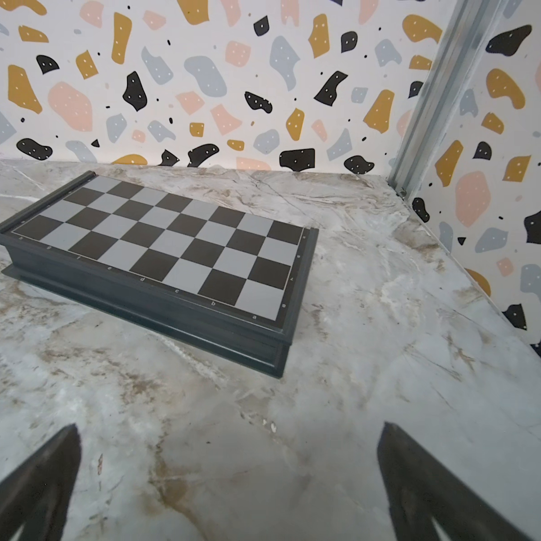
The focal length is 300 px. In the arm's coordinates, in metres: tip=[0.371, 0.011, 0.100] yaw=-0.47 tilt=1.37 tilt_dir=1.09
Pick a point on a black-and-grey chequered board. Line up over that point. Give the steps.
Black-and-grey chequered board: pixel (223, 256)
Going straight down, the gripper lands at: (221, 529)
Gap right in the image: about -0.005 m
Gap up in the image: about 0.152 m
Image right, in the arm's axes = (cos(yaw), sin(yaw)) = (cos(-0.47), sin(-0.47)) = (0.892, -0.453)
Image up, in the arm's axes = (-sin(yaw), cos(yaw)) = (0.453, 0.892)
Move = gap right * image right + gap up * image up = -0.005 * (0.892, -0.453) + 0.152 * (0.453, 0.892) = (0.064, 0.138) m
New position = tip + move = (0.371, 0.011) + (0.064, 0.138) = (0.435, 0.149) m
Length of the move = sqrt(0.064^2 + 0.138^2) = 0.152 m
Lined up already (within 0.02 m)? 0.152 >= 0.02, so no
